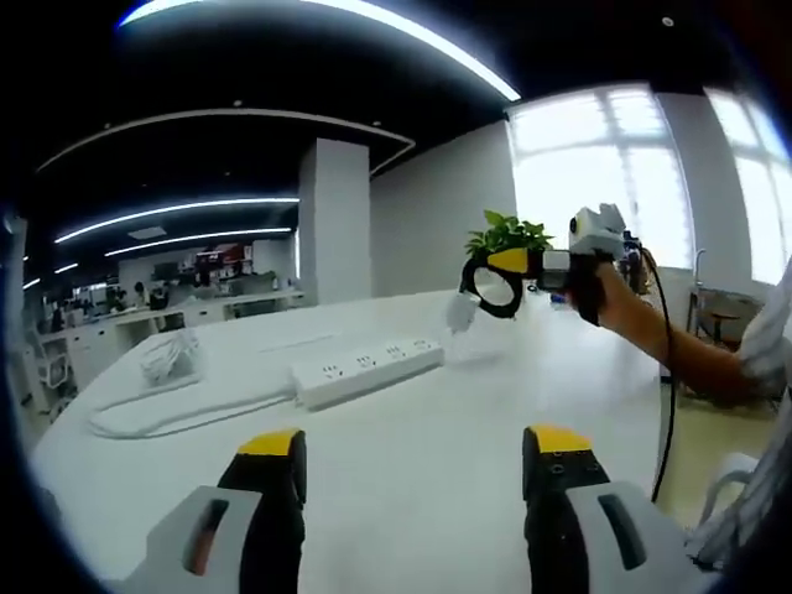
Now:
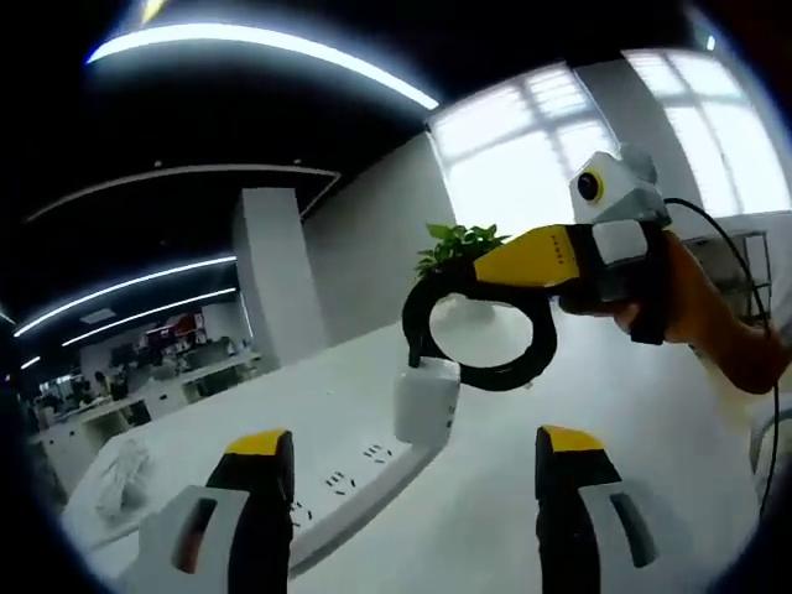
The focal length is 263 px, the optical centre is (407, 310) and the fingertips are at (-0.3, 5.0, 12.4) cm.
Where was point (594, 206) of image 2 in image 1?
[574, 237]
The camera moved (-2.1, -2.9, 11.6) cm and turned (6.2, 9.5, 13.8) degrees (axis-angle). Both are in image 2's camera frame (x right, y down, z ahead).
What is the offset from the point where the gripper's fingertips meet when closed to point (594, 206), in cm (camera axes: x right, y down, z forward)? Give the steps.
In image 1: (574, 237)
Lens distortion: too large to triangulate
Depth ~ 15.1 cm
Right of the camera ~ 14.3 cm
Down from the camera ~ -7.9 cm
From the fingertips = (right, down, depth) - fingertips = (14.3, -7.9, 15.1) - (-0.3, 5.0, 12.4) = (14.6, -12.9, 2.7) cm
Would the fingertips close on that exact spot? no
